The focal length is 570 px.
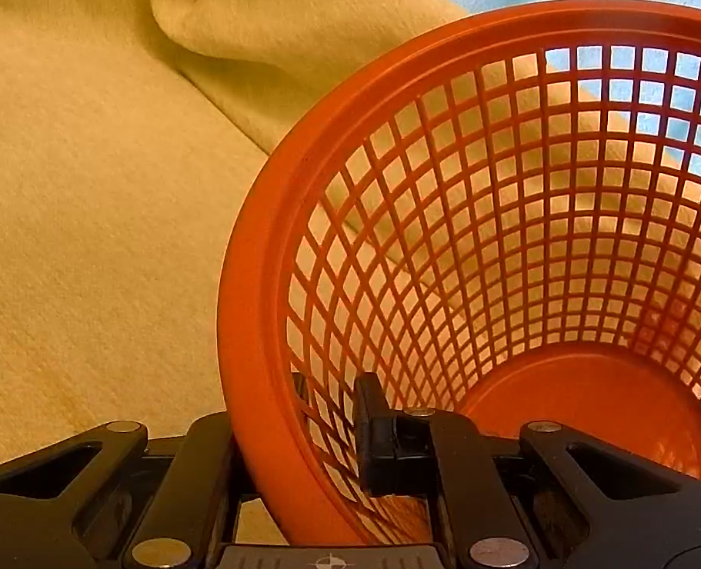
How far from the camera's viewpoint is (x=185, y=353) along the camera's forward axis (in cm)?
28.1

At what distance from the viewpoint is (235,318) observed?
102 millimetres

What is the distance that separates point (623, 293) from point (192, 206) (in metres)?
0.285

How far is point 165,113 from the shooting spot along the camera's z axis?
1.432 feet

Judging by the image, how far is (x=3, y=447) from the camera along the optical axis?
0.625 ft

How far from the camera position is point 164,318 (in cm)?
29.1

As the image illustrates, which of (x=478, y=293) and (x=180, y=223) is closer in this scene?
(x=478, y=293)

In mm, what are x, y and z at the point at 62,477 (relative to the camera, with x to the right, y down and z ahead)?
(-41, 28, 72)

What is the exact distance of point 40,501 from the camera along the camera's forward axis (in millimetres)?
61

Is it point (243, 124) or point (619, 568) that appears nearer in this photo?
point (619, 568)

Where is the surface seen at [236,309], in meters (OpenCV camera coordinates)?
(-0.021, 0.005, 0.103)

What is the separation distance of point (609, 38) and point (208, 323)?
0.242 meters

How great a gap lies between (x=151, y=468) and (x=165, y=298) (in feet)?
0.771

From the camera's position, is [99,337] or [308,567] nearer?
[308,567]

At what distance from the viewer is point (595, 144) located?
17.4 cm

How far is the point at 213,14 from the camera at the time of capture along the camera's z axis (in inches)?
15.46

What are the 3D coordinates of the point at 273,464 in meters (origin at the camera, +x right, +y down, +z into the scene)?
(-0.011, 0.027, 0.084)

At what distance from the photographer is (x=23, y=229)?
0.930 feet

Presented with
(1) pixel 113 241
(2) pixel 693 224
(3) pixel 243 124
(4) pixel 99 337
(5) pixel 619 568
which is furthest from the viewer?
(3) pixel 243 124

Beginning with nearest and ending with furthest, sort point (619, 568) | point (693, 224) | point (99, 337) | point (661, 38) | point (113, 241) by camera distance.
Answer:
point (619, 568) < point (661, 38) < point (693, 224) < point (99, 337) < point (113, 241)

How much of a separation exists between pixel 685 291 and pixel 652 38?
0.320ft

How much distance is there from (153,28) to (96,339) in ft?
1.072

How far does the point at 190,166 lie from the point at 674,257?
0.337m
